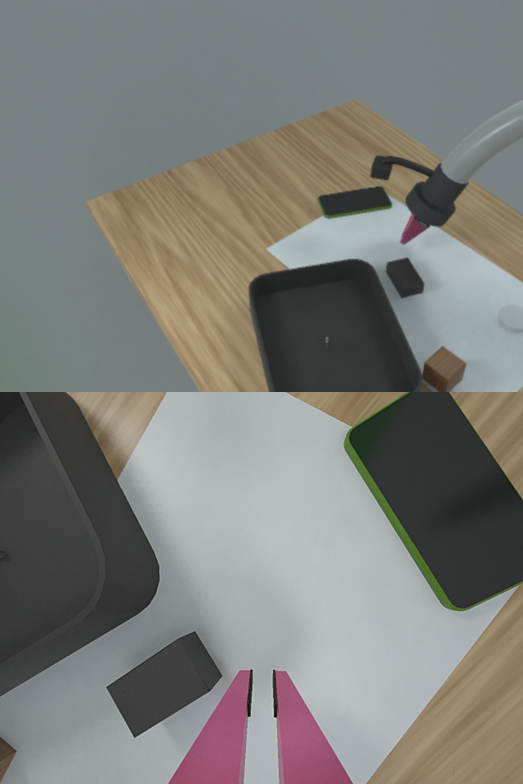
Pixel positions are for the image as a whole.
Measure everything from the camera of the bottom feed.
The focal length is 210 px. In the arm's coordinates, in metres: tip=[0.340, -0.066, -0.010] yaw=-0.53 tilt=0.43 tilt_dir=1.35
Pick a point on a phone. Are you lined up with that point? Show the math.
Phone: pixel (442, 497)
Spot straight below the gripper: (268, 658)
Offset right in the picture ≈ 0.111 m
Offset up in the picture ≈ 0.114 m
Picture right, in the arm's axes = (cos(yaw), sin(yaw)) = (cos(-0.53), sin(-0.53)) = (0.863, -0.506)
Picture up, in the arm's axes = (-sin(yaw), cos(yaw)) = (0.506, 0.863)
Move = offset right * picture right + offset up * picture up = 0.111 * (0.863, -0.506) + 0.114 * (0.506, 0.863) = (0.153, 0.042) m
New position = tip + move = (0.340, -0.066) + (0.153, 0.042) = (0.493, -0.024) m
Distance to move = sqrt(0.153^2 + 0.042^2) = 0.159 m
Lined up (within 0.02 m)? 0.159 >= 0.02, so no
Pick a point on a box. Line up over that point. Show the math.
Box: pixel (164, 683)
Spot straight below the gripper: (268, 658)
Offset right in the picture ≈ -0.068 m
Offset up in the picture ≈ -0.013 m
Picture right, in the arm's axes = (cos(yaw), sin(yaw)) = (cos(-0.53), sin(-0.53)) = (0.863, -0.506)
Picture up, in the arm's axes = (-sin(yaw), cos(yaw)) = (0.506, 0.863)
Move = offset right * picture right + offset up * picture up = -0.068 * (0.863, -0.506) + (-0.013) * (0.506, 0.863) = (-0.065, 0.023) m
New position = tip + move = (0.340, -0.066) + (-0.065, 0.023) = (0.275, -0.043) m
Distance to move = sqrt((-0.065)^2 + 0.023^2) = 0.069 m
Lined up already (within 0.02 m)? 0.069 >= 0.02, so no
